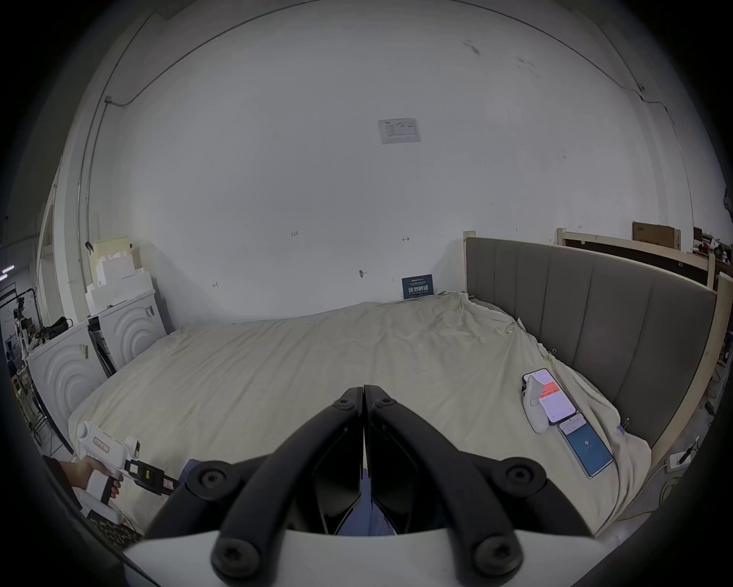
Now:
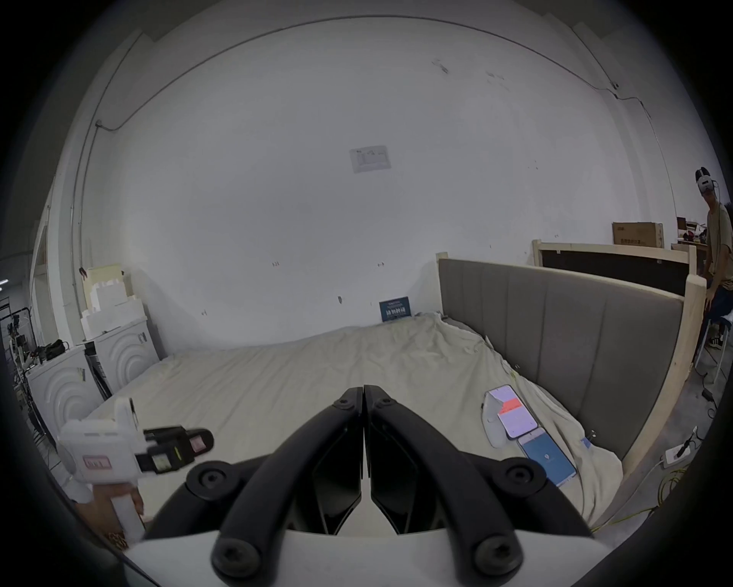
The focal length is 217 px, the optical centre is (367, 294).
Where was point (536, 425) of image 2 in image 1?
[575, 411]
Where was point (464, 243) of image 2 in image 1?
[491, 224]
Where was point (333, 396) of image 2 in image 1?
[360, 374]
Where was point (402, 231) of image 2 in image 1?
[429, 206]
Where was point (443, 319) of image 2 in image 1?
[470, 299]
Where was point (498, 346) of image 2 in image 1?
[532, 329]
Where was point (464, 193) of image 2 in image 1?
[493, 174]
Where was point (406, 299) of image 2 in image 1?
[429, 277]
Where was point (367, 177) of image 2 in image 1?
[394, 148]
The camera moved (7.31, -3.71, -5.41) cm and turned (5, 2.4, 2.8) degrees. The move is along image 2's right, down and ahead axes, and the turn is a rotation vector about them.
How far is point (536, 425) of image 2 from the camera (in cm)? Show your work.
In image 1: (575, 411)
Lens distortion: too large to triangulate
Depth by eye ≈ 32.1 cm
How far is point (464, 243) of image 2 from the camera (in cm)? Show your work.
In image 1: (491, 224)
Lens distortion: too large to triangulate
Depth by eye ≈ 125.3 cm
